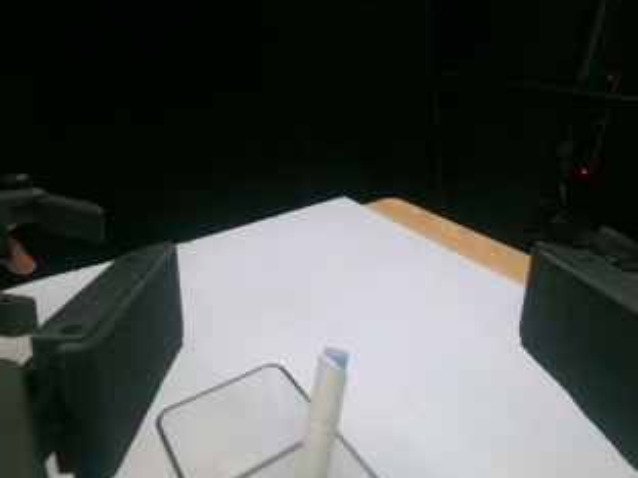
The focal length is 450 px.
1. Give the range difference of the spot at (254,293) relative to the pen @ (326,413). (in m)
My estimate is 0.27 m.
2. How far does the camera sit from the spot at (512,84)? (in m)
Around 1.21 m.
3. Tell me the distance from the camera to the spot at (99,154). (in m)
It's 0.88 m away.
4. Q: distance between the pen @ (326,413) and the spot at (334,82)? (in m)
Around 1.15 m.
5. What's the as-the-crow-flies distance from the spot at (254,293) to the spot at (99,154)? (in m)
It comes to 0.61 m.
